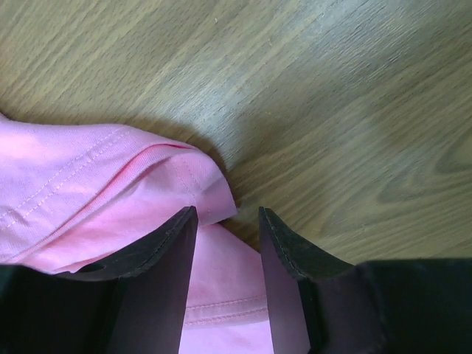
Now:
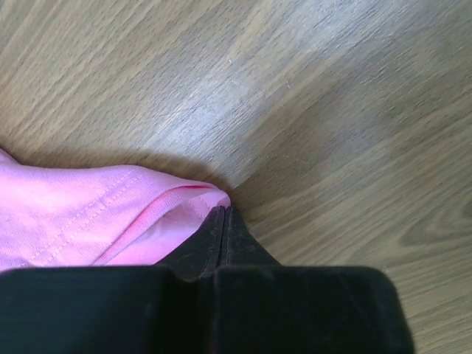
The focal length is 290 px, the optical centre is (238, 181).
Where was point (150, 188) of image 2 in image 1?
[135, 143]
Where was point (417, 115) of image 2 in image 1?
[390, 72]
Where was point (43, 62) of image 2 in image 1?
[38, 20]
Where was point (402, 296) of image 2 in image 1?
[381, 255]
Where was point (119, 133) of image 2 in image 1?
[109, 91]
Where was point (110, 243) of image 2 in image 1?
[95, 195]
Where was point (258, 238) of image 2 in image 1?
[242, 197]
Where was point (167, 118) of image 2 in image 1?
[155, 76]
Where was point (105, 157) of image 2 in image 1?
[96, 116]
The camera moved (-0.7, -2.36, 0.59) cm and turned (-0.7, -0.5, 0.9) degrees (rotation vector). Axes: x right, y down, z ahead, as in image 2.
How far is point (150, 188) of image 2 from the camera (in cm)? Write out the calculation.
Match in image 1: (135, 143)
Lens distortion: small
With the camera's turn undone = (135, 143) rotated by (0.7, 0.5, -0.9) degrees = (137, 141)
Shift in y = 141 - 188 = -47 px
Pixels from centre = 141 - 181 = -40 px
Depth = (focal length * move down - pixels from centre * move ahead) / shift = (290 * (-2.36) - (-40) * 0.59) / (-47) = (-684.4 - (-23.6)) / (-47) = -660.8 / (-47) = 14.1 cm
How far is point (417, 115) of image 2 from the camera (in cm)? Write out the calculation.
Match in image 1: (390, 72)
Lens distortion: small
With the camera's turn undone = (390, 72) rotated by (0.7, 0.5, -0.9) degrees = (392, 65)
Shift in y = 65 - 115 = -50 px
Pixels from centre = 65 - 181 = -116 px
Depth = (focal length * move down - pixels from centre * move ahead) / shift = (290 * (-2.36) - (-116) * 0.59) / (-50) = (-684.4 - (-68.44)) / (-50) = -615.96 / (-50) = 12.3 cm
